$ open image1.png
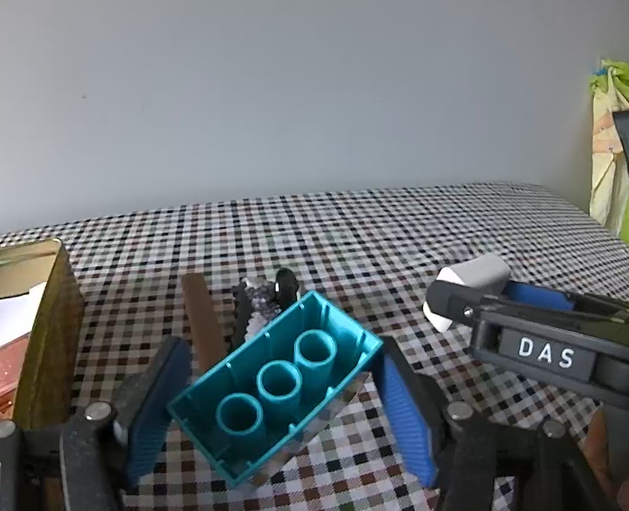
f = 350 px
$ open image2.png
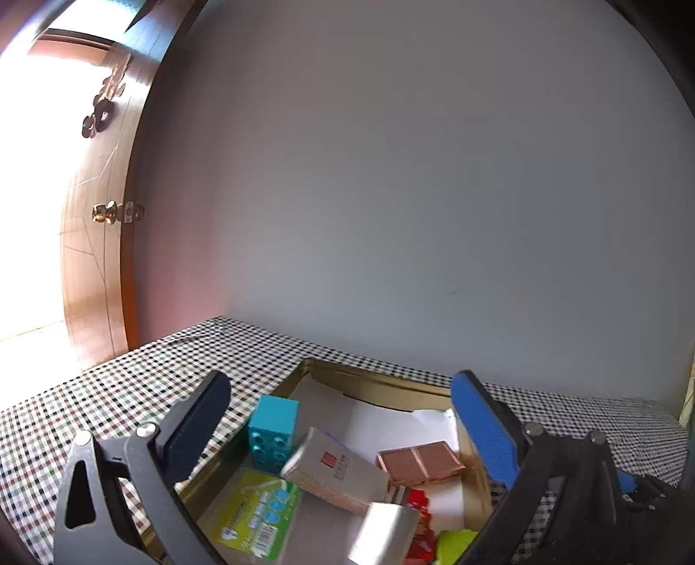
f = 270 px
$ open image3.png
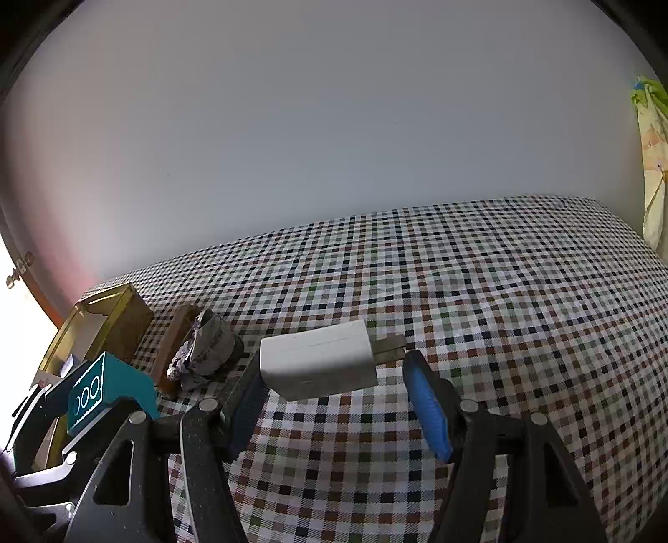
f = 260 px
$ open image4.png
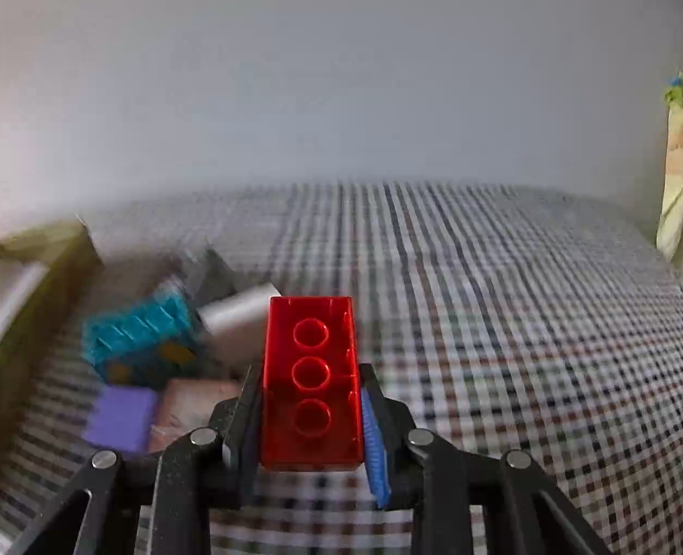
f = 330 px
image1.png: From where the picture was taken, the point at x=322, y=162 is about 413 mm away.
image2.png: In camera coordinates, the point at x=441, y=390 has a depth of 282 mm.
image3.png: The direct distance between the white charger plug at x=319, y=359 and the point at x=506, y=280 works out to 186 mm.
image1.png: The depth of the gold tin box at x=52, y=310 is 161 mm.
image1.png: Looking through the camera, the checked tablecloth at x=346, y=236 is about 333 mm away.
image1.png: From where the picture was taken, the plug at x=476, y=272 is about 177 mm away.
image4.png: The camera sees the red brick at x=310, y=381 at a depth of 108 mm.
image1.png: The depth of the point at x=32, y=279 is 206 mm.
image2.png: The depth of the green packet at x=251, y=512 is 121 mm.
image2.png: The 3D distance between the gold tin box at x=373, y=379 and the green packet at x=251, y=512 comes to 212 mm.
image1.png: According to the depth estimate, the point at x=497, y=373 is 200 mm from the camera.
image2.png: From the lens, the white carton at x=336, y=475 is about 153 mm away.
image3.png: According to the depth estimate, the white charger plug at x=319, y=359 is 95 mm from the camera.
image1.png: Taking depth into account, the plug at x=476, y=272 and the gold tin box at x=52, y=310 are 247 mm apart.
